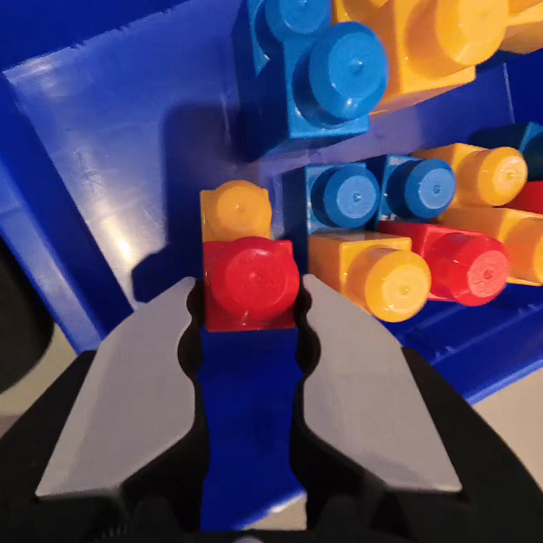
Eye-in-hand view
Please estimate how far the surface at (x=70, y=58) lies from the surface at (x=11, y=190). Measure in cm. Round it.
Roughly 8 cm.

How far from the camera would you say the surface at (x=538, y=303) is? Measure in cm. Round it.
The camera is 18 cm from the surface at (x=538, y=303).

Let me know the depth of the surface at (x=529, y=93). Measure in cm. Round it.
Its depth is about 23 cm.

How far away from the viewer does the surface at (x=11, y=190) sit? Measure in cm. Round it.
About 14 cm.

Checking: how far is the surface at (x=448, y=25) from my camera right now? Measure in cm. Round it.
13 cm.

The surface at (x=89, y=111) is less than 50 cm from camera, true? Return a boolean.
true

